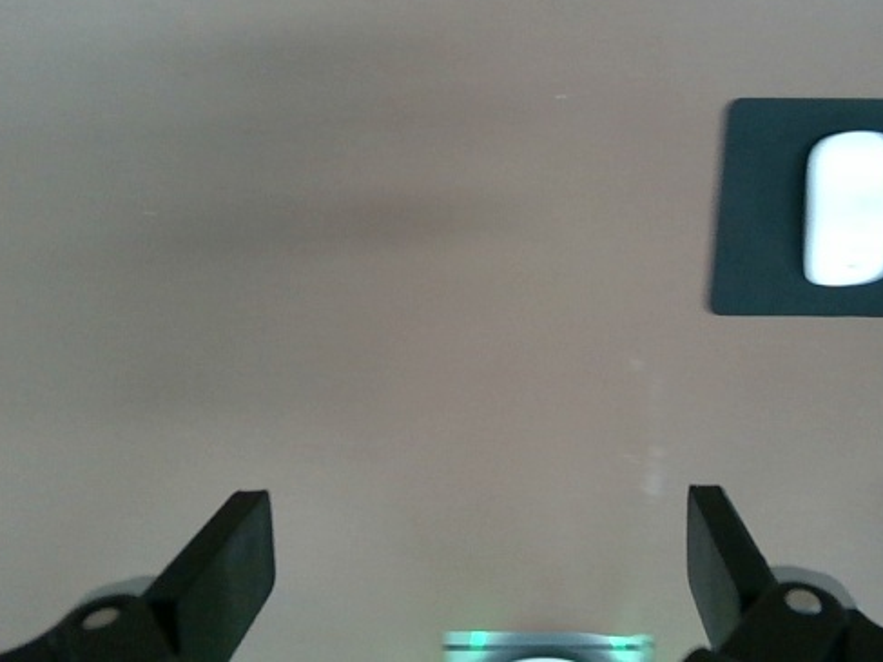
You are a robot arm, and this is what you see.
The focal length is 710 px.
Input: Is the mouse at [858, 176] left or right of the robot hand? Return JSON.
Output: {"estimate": "right"}
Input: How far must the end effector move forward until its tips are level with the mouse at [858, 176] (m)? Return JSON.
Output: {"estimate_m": 0.308}
